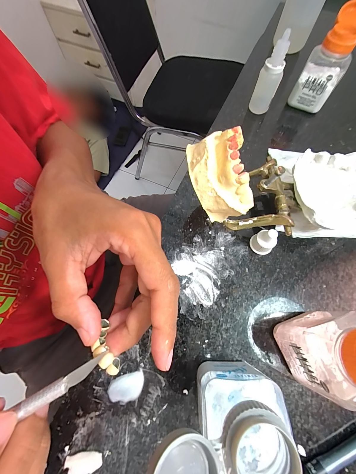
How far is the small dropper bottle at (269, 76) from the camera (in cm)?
21.5
